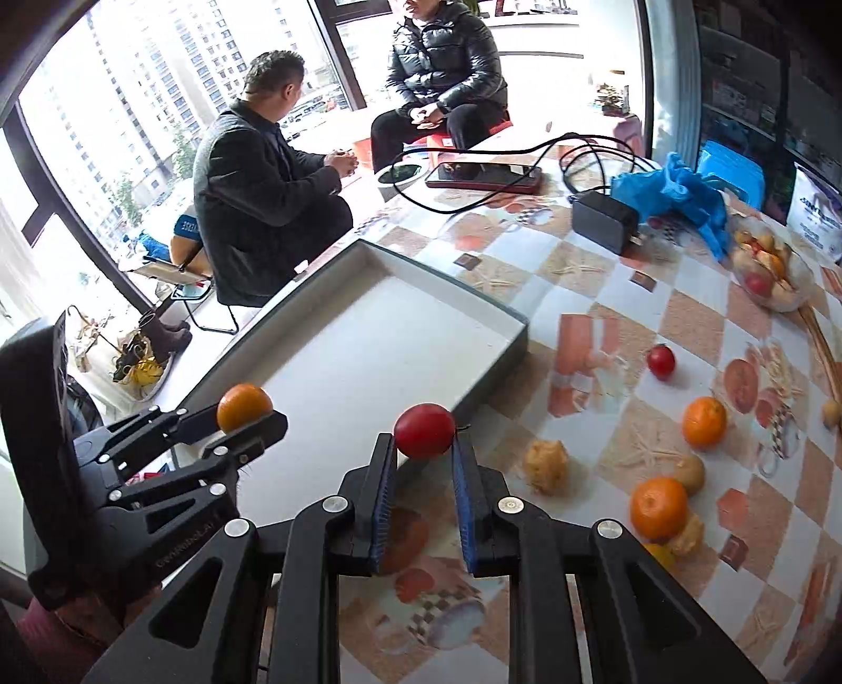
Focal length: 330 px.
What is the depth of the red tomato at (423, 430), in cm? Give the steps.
Physical span ≈ 2.1 cm
Edges: (421, 404), (427, 458)
Span in the image = √((427 − 421)² + (458 − 404)²) = 54 px
Depth = focal length × physical span / span in the image = 330 × 2.1 / 54 = 12.8 cm
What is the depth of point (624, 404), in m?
0.196
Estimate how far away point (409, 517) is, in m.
0.194
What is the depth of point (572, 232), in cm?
30.4
